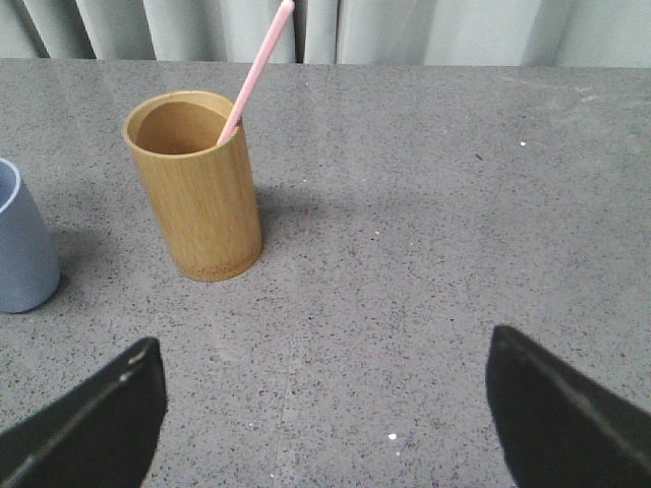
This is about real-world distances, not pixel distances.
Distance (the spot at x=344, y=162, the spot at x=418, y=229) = 12 cm.
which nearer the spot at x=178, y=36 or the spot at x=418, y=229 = The spot at x=418, y=229.
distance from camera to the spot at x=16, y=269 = 36 cm.
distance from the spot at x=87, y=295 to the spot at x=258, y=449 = 19 cm.
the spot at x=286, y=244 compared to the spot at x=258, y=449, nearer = The spot at x=258, y=449.
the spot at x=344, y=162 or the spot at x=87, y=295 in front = The spot at x=87, y=295.
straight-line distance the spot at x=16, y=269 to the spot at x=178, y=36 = 41 cm.
